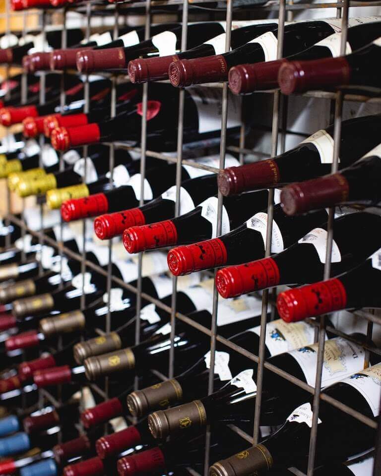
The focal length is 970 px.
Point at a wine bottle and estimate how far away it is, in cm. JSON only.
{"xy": [158, 122], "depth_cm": 114.4}
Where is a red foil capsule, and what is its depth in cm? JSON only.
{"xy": [311, 300], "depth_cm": 80.5}
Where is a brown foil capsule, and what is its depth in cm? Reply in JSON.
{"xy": [177, 420], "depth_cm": 94.7}
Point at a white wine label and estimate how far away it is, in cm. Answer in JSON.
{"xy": [333, 361], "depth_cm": 94.3}
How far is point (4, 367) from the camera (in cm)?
151.1
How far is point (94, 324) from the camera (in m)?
1.26
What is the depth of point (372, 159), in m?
0.81
